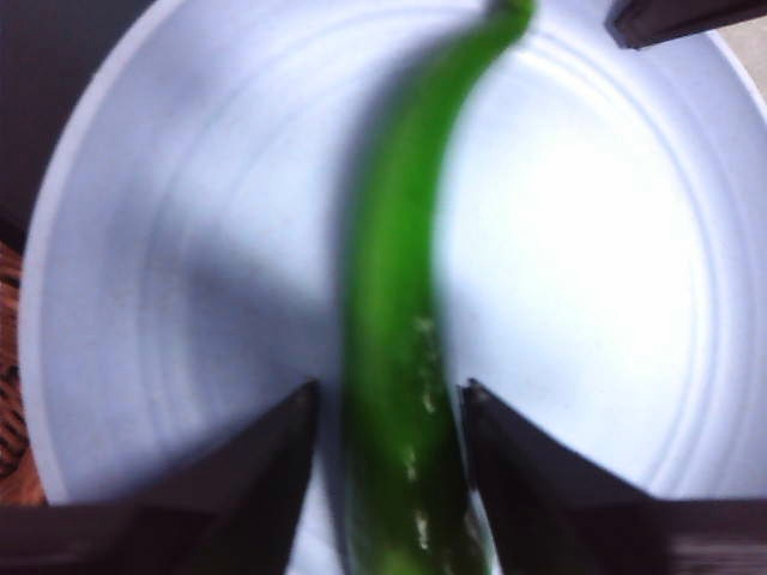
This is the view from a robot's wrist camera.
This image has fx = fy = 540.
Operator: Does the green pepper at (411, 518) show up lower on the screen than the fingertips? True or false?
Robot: true
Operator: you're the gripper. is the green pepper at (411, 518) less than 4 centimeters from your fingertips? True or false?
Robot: true
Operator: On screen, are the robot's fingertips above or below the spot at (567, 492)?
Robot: above
